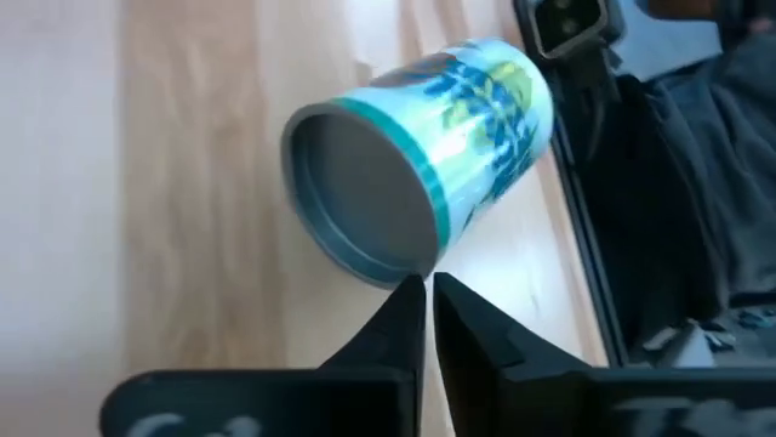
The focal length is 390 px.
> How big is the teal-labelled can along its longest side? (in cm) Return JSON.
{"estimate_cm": 9.9}
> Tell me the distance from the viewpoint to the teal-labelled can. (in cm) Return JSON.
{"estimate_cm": 9.5}
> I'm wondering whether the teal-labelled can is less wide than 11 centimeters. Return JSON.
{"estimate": true}
